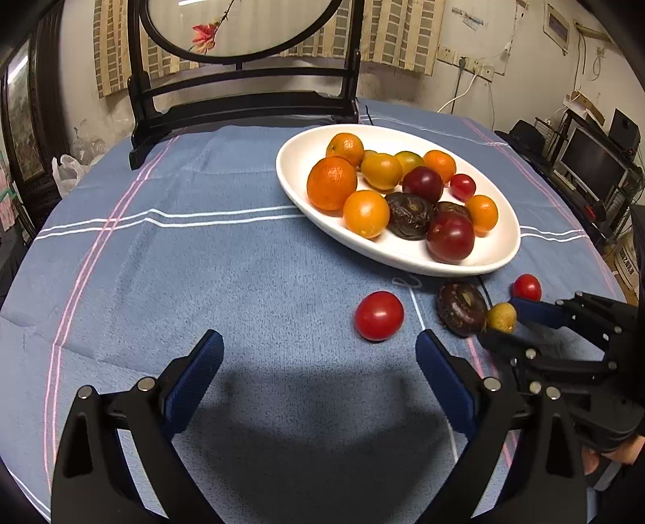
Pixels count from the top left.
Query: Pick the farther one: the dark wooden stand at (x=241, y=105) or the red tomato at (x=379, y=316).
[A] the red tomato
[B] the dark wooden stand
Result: [B] the dark wooden stand
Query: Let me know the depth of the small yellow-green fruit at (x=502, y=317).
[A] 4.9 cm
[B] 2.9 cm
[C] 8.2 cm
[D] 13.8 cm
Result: [D] 13.8 cm
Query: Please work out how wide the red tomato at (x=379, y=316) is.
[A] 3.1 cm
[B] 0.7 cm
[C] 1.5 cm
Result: [A] 3.1 cm
